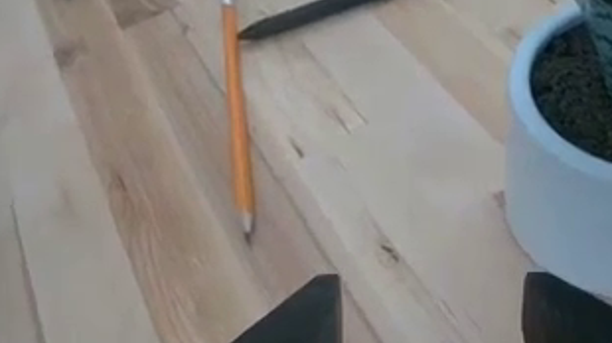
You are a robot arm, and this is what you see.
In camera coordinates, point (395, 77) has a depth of 34 cm.
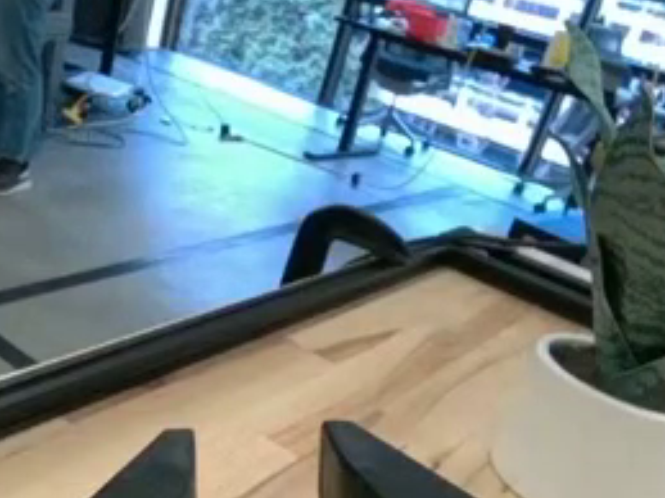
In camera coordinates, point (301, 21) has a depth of 512 cm.
